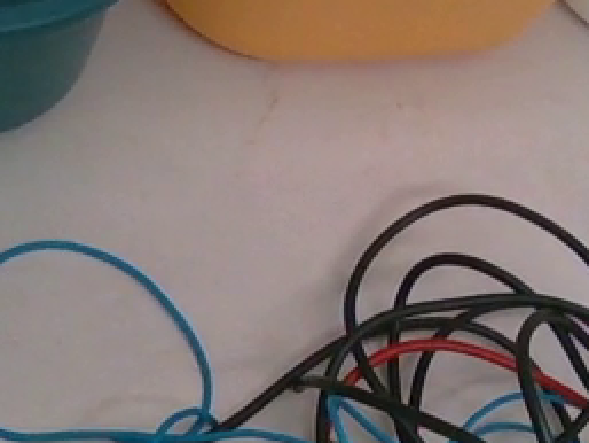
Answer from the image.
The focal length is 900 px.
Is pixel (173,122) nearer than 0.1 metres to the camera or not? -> no
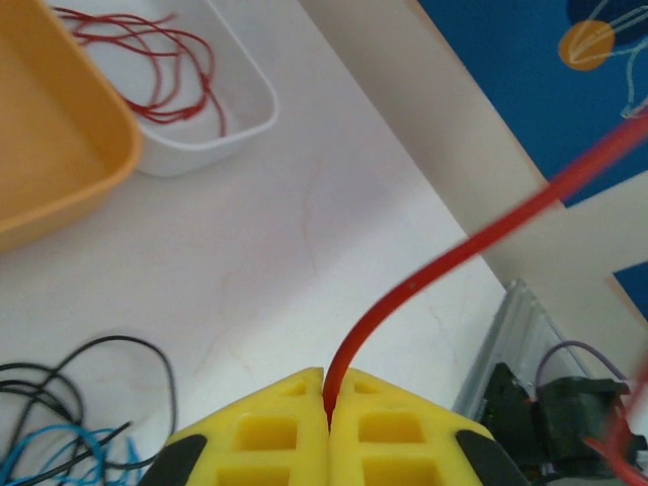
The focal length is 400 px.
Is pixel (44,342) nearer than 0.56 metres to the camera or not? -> yes
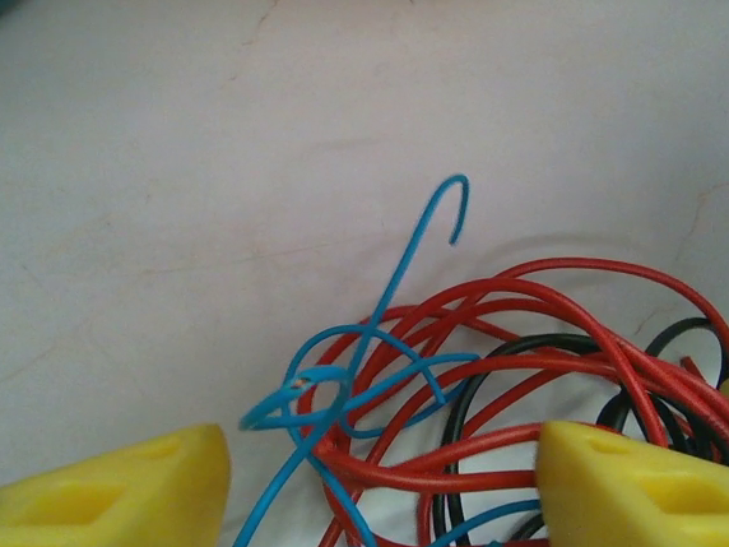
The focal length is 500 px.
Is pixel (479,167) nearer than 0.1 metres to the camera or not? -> no
